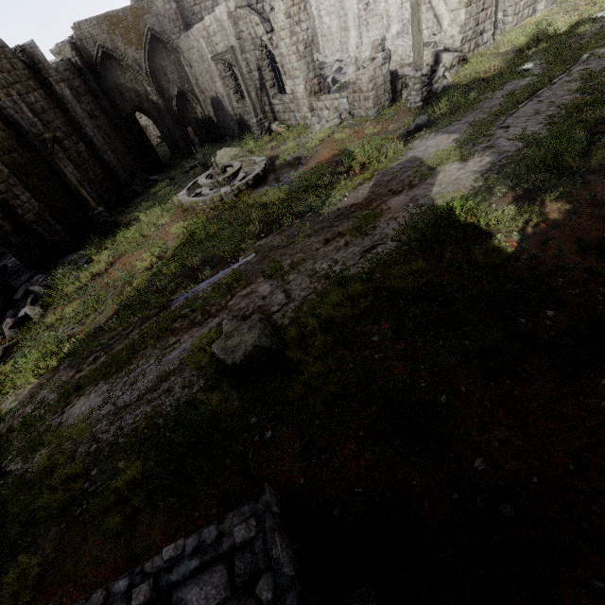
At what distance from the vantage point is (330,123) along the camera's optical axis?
1522 cm

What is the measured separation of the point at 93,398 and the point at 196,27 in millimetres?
25964

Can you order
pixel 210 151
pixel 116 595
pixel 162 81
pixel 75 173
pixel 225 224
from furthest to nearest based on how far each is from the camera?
pixel 162 81 → pixel 210 151 → pixel 75 173 → pixel 225 224 → pixel 116 595

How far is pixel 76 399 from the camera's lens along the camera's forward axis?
6785mm

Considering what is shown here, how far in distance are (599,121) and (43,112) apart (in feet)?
80.0

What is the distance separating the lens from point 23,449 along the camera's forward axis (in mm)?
6098

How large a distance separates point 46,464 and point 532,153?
1276 cm

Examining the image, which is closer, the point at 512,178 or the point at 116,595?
the point at 116,595

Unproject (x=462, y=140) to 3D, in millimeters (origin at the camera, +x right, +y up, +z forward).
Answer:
(5003, 5062, 9445)

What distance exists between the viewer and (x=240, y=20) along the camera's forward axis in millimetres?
17234

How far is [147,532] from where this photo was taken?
4.32 metres

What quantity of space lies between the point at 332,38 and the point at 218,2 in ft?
36.2

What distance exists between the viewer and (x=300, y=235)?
8.54 meters

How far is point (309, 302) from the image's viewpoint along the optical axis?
649 centimetres

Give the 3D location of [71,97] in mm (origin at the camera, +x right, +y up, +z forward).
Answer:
(-14278, 12643, 18688)

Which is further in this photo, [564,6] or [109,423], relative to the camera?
[564,6]

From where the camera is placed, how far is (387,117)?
44.2 ft

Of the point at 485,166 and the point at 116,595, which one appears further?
the point at 485,166

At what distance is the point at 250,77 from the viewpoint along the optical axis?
1930 centimetres

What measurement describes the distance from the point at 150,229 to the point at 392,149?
34.7 ft

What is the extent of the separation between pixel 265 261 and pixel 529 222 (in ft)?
19.8

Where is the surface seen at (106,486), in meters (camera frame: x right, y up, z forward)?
(-3.28, -3.07, 5.05)

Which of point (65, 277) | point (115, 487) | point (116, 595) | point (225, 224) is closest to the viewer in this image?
point (116, 595)
